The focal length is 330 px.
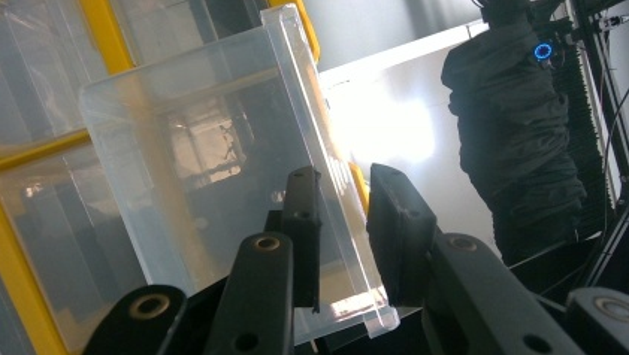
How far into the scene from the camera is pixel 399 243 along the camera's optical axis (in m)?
0.07

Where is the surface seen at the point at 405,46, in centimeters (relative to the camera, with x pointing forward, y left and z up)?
(189.9, -53.6, 76.9)

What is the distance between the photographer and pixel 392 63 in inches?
79.76

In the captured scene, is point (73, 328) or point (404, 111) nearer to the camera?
point (73, 328)

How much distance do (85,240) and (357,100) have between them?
2113mm

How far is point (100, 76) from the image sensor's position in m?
0.18

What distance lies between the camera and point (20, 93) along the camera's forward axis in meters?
0.18

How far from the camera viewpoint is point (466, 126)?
1.52m

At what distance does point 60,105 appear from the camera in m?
0.18

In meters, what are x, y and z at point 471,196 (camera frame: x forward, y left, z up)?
(2.324, -1.126, -0.134)

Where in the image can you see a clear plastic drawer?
[215, 185]

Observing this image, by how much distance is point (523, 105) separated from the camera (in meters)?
1.36

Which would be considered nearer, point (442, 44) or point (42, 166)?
point (42, 166)

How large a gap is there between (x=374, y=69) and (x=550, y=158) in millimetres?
1119

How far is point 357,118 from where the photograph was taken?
2.20m

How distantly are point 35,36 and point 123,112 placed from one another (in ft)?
0.43

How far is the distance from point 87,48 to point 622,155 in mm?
1659

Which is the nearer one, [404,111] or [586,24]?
[586,24]
